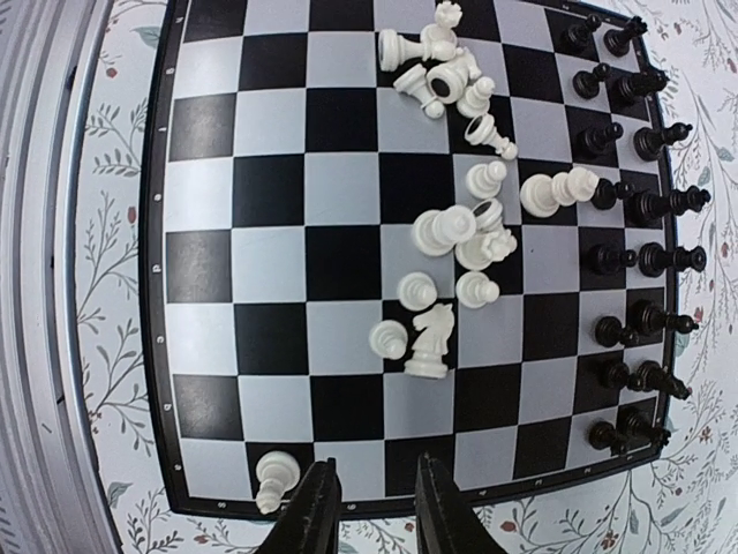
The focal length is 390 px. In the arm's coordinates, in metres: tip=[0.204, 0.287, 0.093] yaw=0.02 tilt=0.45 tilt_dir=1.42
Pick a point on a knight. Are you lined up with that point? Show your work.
Knight: pixel (429, 339)
Going straight down, the gripper lands at: (361, 396)
Error right in the image: about 0.028 m
Error up in the image: about 0.025 m
Image right, in the arm's axes = (cos(yaw), sin(yaw)) = (cos(0.02), sin(0.02)) = (1.000, 0.020)
Image up, in the arm's axes = (-sin(yaw), cos(yaw)) = (-0.020, 1.000)
Move = error right * image right + error up * image up = 0.028 * (1.000, 0.020) + 0.025 * (-0.020, 1.000) = (0.028, 0.026) m
New position = tip + move = (0.204, 0.287) + (0.028, 0.026) = (0.232, 0.313) m
Length of the move = sqrt(0.028^2 + 0.026^2) = 0.038 m
Lined up (within 0.02 m)? 0.038 >= 0.02, so no
